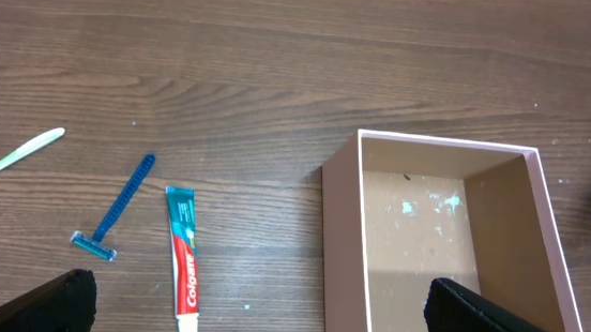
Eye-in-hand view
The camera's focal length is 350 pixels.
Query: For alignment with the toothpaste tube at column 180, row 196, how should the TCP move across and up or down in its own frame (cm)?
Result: 8.1 cm to the left / 11.2 cm down.
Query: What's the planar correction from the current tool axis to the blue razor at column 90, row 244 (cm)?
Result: 16.3 cm to the left / 14.2 cm down.
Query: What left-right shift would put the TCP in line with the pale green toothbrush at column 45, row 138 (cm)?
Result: 22.5 cm to the left.
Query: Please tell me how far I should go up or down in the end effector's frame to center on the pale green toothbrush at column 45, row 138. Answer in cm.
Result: 6.1 cm down.
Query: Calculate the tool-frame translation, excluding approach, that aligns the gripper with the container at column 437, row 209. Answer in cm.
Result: 21.1 cm to the right / 15.3 cm down.
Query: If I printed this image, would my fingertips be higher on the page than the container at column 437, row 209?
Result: No.
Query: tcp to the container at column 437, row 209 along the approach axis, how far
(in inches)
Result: 10.9 in.
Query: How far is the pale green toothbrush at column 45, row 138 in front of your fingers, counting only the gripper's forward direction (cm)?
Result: 26.8 cm.
